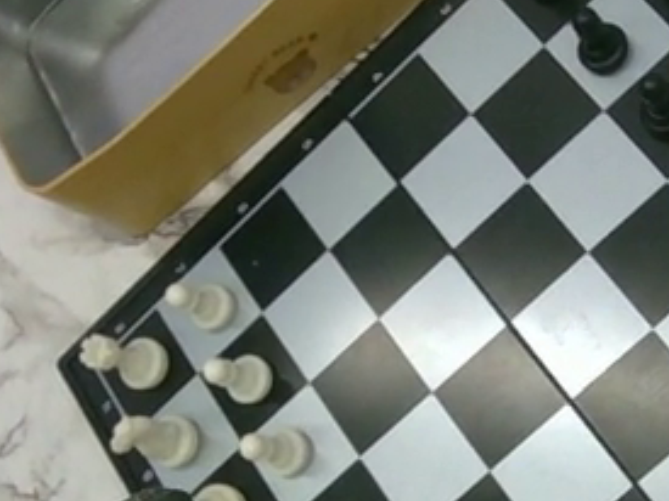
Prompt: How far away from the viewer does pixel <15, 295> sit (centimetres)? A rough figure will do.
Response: Approximately 45 centimetres

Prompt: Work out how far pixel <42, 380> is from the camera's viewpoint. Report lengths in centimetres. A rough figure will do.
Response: Approximately 43 centimetres

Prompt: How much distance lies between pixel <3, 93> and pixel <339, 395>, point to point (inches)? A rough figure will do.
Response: Approximately 7 inches

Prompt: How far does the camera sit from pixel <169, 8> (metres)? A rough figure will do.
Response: Approximately 0.45 metres

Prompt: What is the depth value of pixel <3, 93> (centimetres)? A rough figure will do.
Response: Approximately 43 centimetres

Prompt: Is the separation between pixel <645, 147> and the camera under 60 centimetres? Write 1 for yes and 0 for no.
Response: 1

